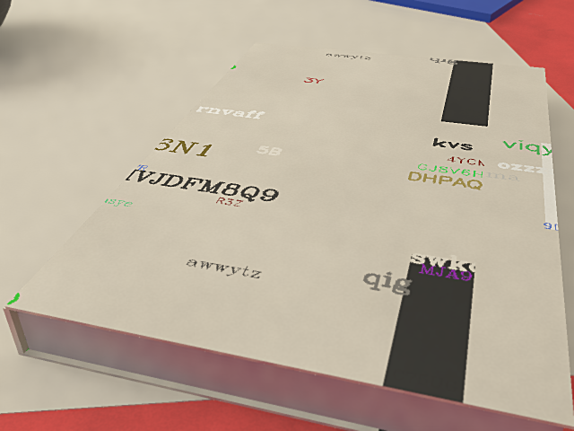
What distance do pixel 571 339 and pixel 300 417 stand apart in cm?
8.7

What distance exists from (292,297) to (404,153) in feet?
0.307

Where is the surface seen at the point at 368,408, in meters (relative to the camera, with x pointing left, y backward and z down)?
(-0.021, -0.167, 0.049)

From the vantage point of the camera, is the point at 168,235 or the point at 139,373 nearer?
the point at 139,373

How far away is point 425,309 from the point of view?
7.11 inches

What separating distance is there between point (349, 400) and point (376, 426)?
11 millimetres

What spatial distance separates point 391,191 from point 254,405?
0.092 meters

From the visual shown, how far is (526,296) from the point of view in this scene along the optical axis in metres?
0.184

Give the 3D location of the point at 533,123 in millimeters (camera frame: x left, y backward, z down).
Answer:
(-103, -273, -38)

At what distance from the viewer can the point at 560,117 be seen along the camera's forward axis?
0.322m

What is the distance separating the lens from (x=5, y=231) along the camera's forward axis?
0.248 meters

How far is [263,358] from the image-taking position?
166mm

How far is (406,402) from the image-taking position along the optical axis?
16.2 centimetres

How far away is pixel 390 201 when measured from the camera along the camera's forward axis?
0.740ft

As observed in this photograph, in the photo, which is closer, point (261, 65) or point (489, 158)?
point (489, 158)

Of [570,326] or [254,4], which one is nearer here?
[570,326]

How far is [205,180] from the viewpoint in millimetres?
239
